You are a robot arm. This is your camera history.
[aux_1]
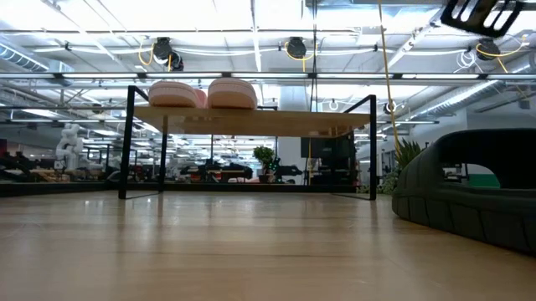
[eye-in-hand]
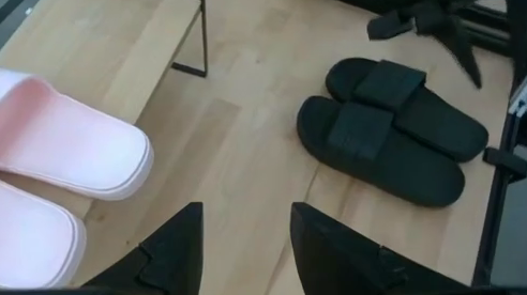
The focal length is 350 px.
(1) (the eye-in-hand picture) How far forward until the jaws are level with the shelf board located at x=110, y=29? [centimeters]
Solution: 34.9 cm
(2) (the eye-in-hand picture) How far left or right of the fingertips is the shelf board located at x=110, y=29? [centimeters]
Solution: 14.2 cm left
